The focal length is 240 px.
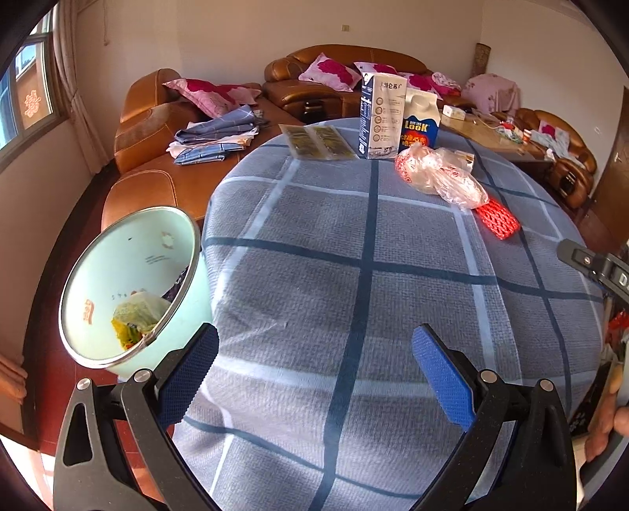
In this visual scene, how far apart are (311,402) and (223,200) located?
0.218 metres

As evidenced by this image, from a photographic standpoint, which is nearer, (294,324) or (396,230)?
(294,324)

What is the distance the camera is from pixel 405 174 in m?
0.267

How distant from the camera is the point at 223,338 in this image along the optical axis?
0.149 metres

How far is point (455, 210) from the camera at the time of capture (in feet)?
0.840

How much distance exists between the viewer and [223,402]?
14.3 cm

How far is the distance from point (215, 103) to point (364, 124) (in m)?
1.243

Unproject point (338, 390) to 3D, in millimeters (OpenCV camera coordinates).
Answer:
(14, 77, 127)

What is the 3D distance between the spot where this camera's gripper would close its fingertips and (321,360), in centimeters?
2.9

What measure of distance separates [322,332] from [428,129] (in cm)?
34.9

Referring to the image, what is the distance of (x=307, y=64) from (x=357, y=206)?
232.7 cm

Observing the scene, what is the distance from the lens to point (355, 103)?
1.614 metres

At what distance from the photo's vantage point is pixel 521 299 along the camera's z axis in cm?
16.9

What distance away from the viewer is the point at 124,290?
0.981 ft

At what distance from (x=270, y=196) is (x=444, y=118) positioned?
146.8 centimetres

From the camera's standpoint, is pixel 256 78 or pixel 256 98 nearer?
pixel 256 98

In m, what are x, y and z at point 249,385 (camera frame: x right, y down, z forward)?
(-0.041, 0.080, 0.135)

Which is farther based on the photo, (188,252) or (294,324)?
(188,252)

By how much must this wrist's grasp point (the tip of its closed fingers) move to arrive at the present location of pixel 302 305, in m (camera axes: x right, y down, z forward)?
(-0.008, -0.003, 0.033)

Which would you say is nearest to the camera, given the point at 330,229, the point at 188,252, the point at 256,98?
the point at 330,229

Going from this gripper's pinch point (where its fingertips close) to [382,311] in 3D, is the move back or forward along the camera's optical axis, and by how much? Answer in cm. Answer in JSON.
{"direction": "forward", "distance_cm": 3.5}

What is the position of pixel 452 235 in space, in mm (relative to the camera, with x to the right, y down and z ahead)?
(145, -24, 227)

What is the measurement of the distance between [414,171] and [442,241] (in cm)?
9.1

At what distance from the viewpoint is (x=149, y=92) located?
2.908 ft

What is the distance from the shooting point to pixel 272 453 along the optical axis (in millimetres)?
155

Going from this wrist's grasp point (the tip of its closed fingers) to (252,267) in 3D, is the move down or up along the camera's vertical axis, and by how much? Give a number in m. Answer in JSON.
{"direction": "up", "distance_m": 0.028}

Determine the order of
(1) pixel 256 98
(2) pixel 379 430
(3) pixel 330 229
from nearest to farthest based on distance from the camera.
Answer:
1. (2) pixel 379 430
2. (3) pixel 330 229
3. (1) pixel 256 98
